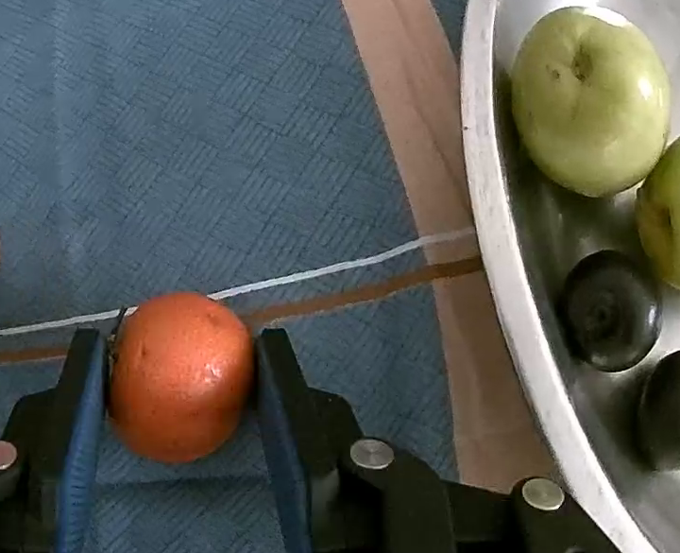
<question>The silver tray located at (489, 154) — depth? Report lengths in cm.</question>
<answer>roughly 11.2 centimetres</answer>
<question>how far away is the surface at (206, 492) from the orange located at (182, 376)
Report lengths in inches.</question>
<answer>roughly 1.6 inches</answer>
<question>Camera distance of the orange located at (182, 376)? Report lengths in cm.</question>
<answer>roughly 11.0 centimetres</answer>
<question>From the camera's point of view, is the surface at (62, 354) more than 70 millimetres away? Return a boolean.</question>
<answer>true</answer>
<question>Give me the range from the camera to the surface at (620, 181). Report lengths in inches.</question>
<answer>roughly 4.4 inches</answer>
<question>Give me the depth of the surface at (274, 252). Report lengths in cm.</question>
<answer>roughly 14.3 centimetres</answer>
